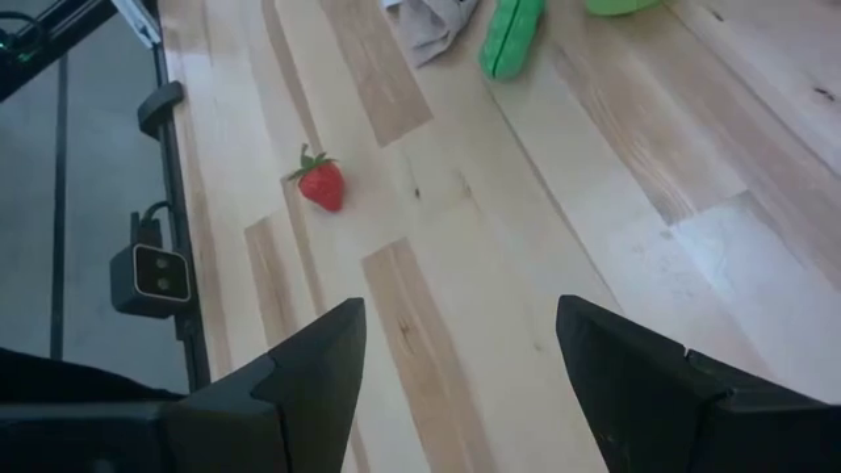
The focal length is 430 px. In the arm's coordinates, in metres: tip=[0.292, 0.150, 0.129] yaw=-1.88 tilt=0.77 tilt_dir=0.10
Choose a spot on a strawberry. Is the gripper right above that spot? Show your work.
Strawberry: pixel (319, 184)
Going straight down, the gripper lands at: (535, 351)
Gap right in the image ≈ -0.137 m
Gap up in the image ≈ 0.116 m
Image right, in the arm's axes = (cos(yaw), sin(yaw)) = (cos(-1.88), sin(-1.88)) = (-0.304, -0.953)
Image up, in the arm's axes = (-sin(yaw), cos(yaw)) = (0.953, -0.304)
Move = gap right × image right + gap up × image up = -0.137 × (-0.304, -0.953) + 0.116 × (0.953, -0.304) = (0.152, 0.095) m
New position = tip + move = (0.292, 0.150) + (0.152, 0.095) = (0.444, 0.245) m
Distance to move = √(0.152² + 0.095²) = 0.179 m
Lined up (within 0.02 m)? 0.179 ≥ 0.02, so no
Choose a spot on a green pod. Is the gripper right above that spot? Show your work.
Green pod: pixel (513, 26)
Going straight down, the gripper lands at: (535, 351)
Gap right in the image ≈ 0.006 m (measured in the arm's xy plane; from this camera angle, the point appears left of the landing spot)
Gap up in the image ≈ 0.202 m
Image right, in the arm's axes = (cos(yaw), sin(yaw)) = (cos(-1.88), sin(-1.88)) = (-0.304, -0.953)
Image up, in the arm's axes = (-sin(yaw), cos(yaw)) = (0.953, -0.304)
Move = gap right × image right + gap up × image up = 0.006 × (-0.304, -0.953) + 0.202 × (0.953, -0.304) = (0.191, -0.067) m
New position = tip + move = (0.292, 0.150) + (0.191, -0.067) = (0.483, 0.083) m
Distance to move = √(0.191² + (-0.067)²) = 0.202 m
Lined up (within 0.02 m)? 0.202 ≥ 0.02, so no
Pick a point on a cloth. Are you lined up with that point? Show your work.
Cloth: pixel (427, 34)
Going straight down, the gripper lands at: (535, 351)
Gap right in the image ≈ -0.058 m
Gap up in the image ≈ 0.232 m
Image right, in the arm's axes = (cos(yaw), sin(yaw)) = (cos(-1.88), sin(-1.88)) = (-0.304, -0.953)
Image up, in the arm's axes = (-sin(yaw), cos(yaw)) = (0.953, -0.304)
Move = gap right × image right + gap up × image up = -0.058 × (-0.304, -0.953) + 0.232 × (0.953, -0.304) = (0.239, -0.015) m
New position = tip + move = (0.292, 0.150) + (0.239, -0.015) = (0.531, 0.135) m
Distance to move = √(0.239² + (-0.015)²) = 0.239 m
Lined up (within 0.02 m)? 0.239 ≥ 0.02, so no
